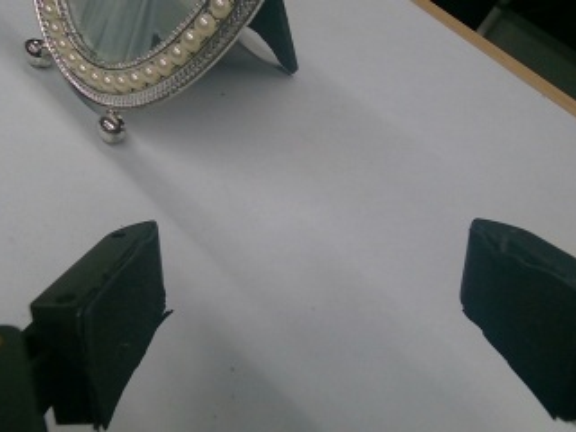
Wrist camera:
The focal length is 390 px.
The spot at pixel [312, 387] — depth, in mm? approximately 137 mm
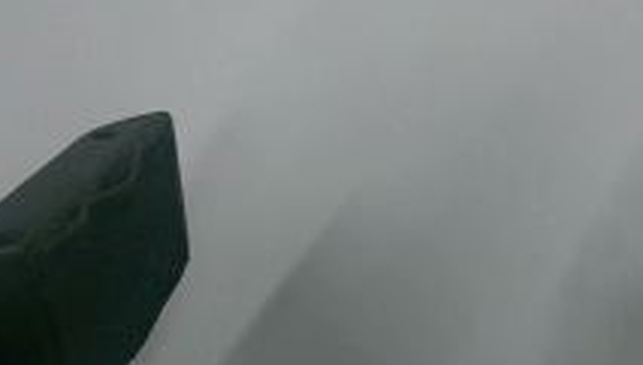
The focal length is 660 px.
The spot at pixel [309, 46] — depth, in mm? approximately 140 mm
